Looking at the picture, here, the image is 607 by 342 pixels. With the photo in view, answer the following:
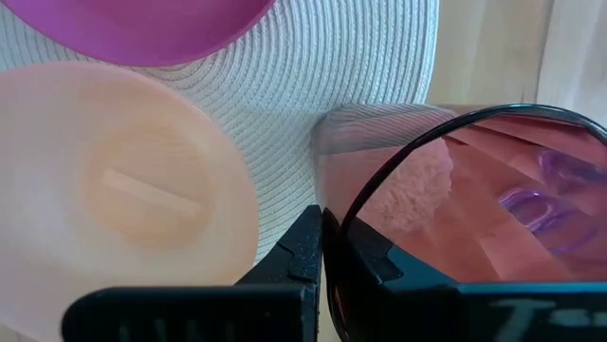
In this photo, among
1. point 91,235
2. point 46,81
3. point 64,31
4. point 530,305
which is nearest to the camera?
point 530,305

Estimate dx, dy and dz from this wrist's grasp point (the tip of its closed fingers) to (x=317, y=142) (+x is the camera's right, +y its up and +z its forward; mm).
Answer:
(1, 40, 117)

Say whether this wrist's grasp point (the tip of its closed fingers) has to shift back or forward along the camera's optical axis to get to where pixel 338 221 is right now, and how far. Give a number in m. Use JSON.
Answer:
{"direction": "back", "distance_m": 0.019}

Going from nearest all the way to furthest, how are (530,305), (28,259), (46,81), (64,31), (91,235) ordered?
(530,305)
(46,81)
(64,31)
(28,259)
(91,235)

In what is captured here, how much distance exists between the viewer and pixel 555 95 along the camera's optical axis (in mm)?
240

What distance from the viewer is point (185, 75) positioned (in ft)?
0.694

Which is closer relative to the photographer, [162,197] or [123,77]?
[123,77]

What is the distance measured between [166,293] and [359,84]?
21.1 centimetres

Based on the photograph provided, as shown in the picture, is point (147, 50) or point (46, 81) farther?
point (147, 50)

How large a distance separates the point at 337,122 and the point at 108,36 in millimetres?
155

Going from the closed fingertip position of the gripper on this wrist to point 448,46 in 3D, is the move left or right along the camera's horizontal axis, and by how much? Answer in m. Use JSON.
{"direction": "right", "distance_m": 0.096}

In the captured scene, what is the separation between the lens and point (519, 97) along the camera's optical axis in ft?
0.782

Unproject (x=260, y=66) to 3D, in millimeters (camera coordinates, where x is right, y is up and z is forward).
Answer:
(-28, 74, 215)

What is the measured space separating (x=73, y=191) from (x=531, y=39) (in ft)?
1.162

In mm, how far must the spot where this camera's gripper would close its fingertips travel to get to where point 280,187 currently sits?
133

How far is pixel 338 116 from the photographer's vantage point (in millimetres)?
223

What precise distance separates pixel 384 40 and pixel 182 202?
0.617 ft

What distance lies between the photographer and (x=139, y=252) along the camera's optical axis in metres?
0.239

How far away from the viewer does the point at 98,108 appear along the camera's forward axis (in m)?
0.202

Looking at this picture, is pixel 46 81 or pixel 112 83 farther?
pixel 112 83

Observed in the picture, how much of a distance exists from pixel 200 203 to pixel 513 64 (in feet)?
0.848

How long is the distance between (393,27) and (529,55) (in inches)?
4.34

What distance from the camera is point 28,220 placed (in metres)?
0.207

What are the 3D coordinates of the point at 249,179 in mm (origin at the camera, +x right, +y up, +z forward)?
(-39, -5, 236)

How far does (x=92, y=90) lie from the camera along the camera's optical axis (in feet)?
0.598

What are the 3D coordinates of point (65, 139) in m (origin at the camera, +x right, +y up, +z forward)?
(-0.159, 0.022, 0.208)

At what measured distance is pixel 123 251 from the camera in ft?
0.777
